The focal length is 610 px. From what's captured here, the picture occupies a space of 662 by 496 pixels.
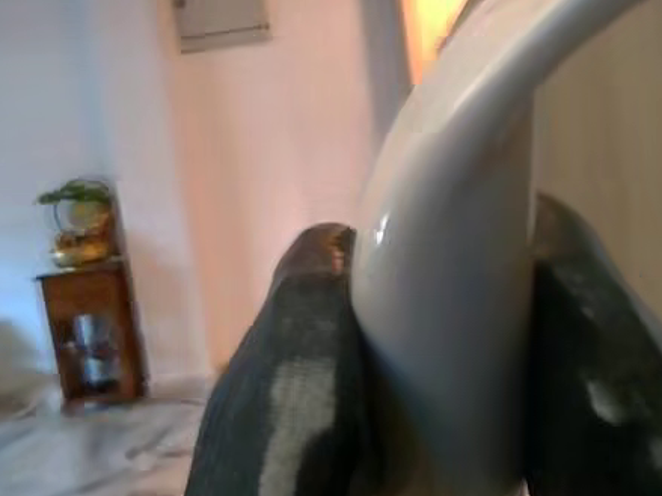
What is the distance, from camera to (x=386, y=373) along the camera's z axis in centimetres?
6.6

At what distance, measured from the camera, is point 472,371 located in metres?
0.065

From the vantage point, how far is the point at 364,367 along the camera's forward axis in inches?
2.62

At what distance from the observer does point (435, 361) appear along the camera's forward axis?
65 millimetres

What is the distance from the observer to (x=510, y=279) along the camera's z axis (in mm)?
62

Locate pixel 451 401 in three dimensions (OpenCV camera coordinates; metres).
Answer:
(0.013, 0.017, 0.067)

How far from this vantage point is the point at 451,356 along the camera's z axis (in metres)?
0.064

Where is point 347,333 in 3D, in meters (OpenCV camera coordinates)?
(0.002, 0.009, 0.064)

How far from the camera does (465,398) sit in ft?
0.218

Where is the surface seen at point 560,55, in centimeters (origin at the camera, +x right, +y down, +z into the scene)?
(2.4, -2.0, 6.3)

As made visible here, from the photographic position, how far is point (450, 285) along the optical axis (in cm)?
6.1

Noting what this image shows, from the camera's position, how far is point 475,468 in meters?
0.071

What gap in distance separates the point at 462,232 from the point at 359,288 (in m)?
0.013
